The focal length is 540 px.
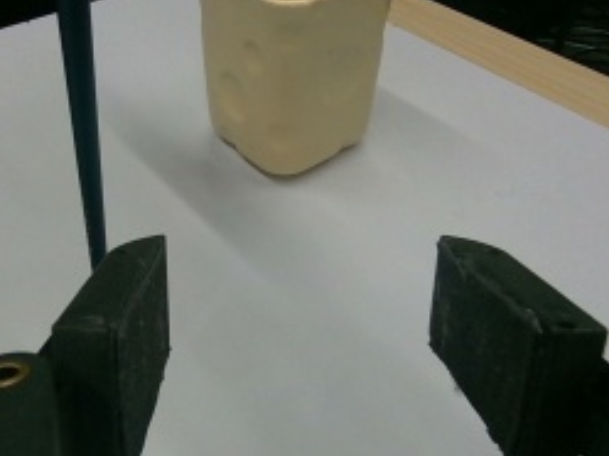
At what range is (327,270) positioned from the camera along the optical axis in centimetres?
27.3

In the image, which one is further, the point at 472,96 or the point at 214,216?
the point at 472,96

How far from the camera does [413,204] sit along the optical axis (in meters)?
0.310

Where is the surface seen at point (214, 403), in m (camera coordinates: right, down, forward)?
(-0.038, 0.074, 0.220)

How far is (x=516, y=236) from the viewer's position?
29.6 cm

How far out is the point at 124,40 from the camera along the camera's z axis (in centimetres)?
42.8

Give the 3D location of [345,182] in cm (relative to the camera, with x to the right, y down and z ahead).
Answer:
(2.3, -2.7, 32.0)

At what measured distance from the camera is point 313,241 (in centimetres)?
28.7

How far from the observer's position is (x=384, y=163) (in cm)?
33.5

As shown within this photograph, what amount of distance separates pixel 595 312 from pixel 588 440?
0.710 ft

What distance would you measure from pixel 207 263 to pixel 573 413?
21.7cm

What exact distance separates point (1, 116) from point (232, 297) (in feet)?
0.735

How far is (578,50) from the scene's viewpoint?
5.508 feet

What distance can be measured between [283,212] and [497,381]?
0.226 metres

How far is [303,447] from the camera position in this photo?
210 millimetres

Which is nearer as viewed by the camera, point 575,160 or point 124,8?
point 575,160

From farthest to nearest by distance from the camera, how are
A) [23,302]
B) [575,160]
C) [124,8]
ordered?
[124,8] → [575,160] → [23,302]

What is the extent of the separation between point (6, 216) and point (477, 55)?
390mm

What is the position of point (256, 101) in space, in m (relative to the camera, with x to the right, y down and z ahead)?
(-0.025, -0.066, 0.279)

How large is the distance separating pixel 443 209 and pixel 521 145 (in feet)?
0.279

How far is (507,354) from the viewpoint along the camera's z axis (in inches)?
3.05

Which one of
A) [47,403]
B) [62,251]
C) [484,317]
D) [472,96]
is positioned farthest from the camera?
[472,96]

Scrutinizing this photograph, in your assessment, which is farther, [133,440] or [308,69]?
[308,69]
